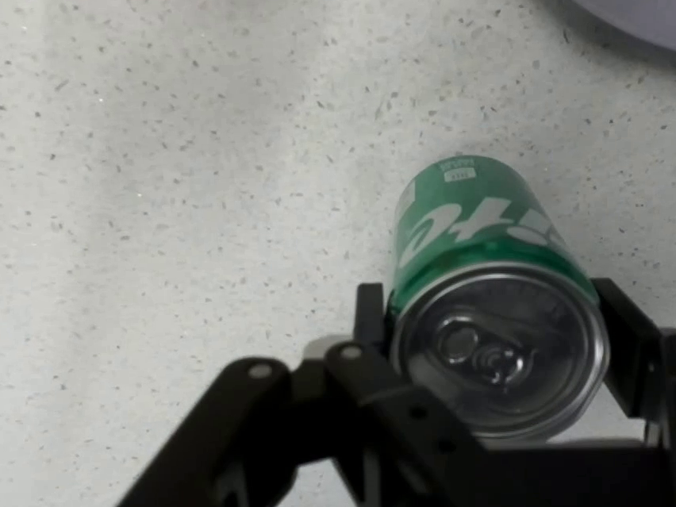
1. How far back from the lens is the spot at x=343, y=214 (millimeters)? No need to be exact. Number only.
255
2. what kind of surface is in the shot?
white speckled countertop or floor
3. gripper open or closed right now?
It's partly open, with its fingers on either side of the can.
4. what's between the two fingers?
a green soda can
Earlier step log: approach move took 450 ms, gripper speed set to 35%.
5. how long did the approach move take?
450 ms
6. Tell me by how much the spot at x=106, y=1 is farther from the camera than the spot at x=618, y=310. Use millimeters. No need to be exact. Number only.
73
7. Where along the depth axis is the spot at x=336, y=126, counting from the camera (millimeters)? No need to be exact. Number only.
237
8. Depth of the spot at x=42, y=224 minus depth of the green soda can near x=474, y=210 (millimeters)? No need to be exact. Number only.
89
